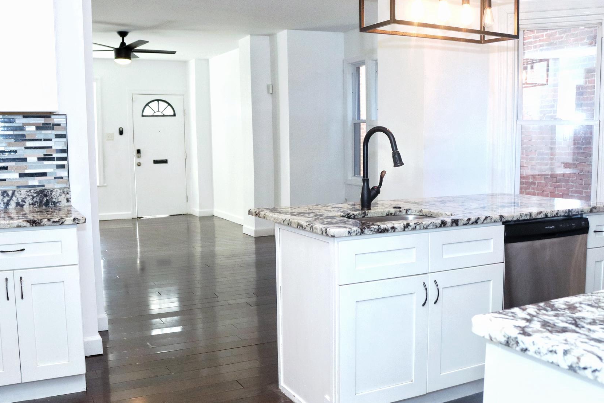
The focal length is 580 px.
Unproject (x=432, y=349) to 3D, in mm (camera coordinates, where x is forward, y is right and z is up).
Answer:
(2624, 593, -672)

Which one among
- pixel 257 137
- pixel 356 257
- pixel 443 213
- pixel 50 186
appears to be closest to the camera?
pixel 356 257

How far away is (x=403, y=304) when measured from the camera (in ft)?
8.28

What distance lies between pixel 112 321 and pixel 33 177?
1276 millimetres

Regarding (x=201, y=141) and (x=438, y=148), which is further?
(x=201, y=141)

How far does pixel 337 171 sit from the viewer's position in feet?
23.9

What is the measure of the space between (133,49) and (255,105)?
1.63 meters

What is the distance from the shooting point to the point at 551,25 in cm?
422

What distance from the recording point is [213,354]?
347 cm

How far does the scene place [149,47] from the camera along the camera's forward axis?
324 inches

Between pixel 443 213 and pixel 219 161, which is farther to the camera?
pixel 219 161

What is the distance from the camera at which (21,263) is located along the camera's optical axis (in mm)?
2780

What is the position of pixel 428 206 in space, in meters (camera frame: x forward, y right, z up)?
(3.16, 0.69, -0.02)

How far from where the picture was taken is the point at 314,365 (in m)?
2.59

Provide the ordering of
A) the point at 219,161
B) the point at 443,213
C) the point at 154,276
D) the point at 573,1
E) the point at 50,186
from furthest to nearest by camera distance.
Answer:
the point at 219,161, the point at 154,276, the point at 573,1, the point at 50,186, the point at 443,213

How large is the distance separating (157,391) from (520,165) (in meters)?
3.06

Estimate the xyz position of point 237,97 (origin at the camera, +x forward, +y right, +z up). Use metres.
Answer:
(8.32, -0.91, 1.48)

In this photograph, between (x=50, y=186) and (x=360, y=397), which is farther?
(x=50, y=186)

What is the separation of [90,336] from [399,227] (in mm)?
2093

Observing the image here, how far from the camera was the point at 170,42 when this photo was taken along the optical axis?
7.77 meters

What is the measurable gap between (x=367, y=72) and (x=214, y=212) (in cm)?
408

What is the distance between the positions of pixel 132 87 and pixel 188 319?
19.8ft

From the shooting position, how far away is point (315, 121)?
715cm
